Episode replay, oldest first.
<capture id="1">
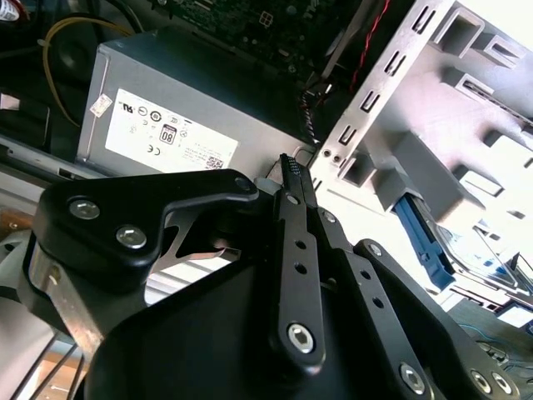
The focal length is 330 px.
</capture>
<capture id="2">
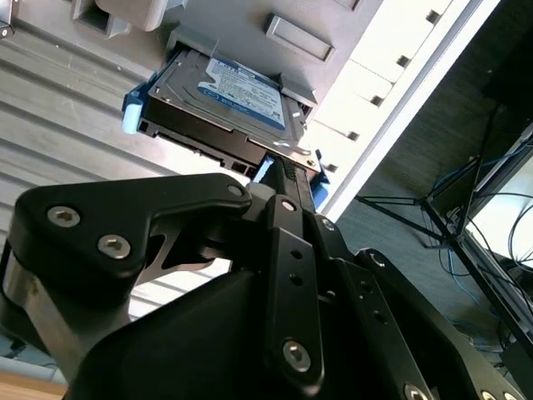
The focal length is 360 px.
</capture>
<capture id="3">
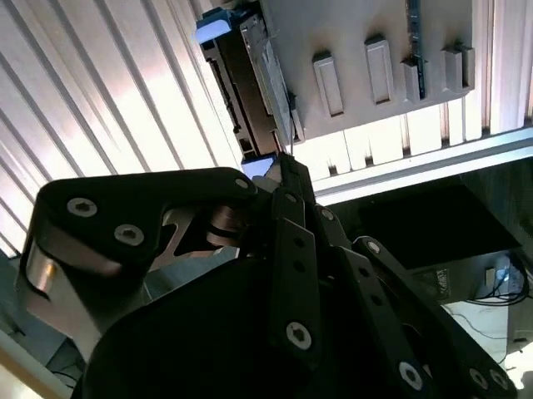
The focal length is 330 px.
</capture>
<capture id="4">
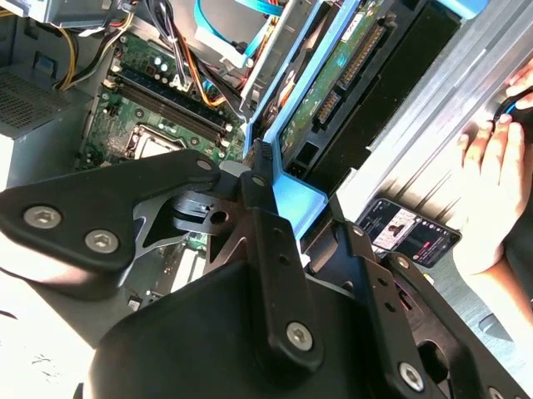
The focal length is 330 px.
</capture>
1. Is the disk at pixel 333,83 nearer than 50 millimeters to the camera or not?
no
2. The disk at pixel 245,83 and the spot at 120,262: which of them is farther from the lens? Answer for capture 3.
the disk at pixel 245,83
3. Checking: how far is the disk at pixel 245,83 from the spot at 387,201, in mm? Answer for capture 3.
1237 millimeters
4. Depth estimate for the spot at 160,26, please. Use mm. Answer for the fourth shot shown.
310 millimeters
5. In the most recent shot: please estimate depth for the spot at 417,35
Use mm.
109 millimeters
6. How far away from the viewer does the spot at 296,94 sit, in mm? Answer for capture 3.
311 millimeters
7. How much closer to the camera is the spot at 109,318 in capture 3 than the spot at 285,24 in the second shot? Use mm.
217 millimeters
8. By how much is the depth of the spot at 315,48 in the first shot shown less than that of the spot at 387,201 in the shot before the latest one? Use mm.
997 millimeters
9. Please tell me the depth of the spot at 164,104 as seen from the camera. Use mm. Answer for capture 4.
395 millimeters
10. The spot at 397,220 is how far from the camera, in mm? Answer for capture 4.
488 millimeters
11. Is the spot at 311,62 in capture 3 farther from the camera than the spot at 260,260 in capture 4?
yes
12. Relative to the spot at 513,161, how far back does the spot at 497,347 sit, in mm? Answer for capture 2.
748 millimeters
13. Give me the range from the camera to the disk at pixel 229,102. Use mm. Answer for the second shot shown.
213 millimeters
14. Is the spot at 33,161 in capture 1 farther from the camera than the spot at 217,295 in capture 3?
yes
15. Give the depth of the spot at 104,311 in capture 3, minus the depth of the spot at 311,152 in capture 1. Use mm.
-141 millimeters
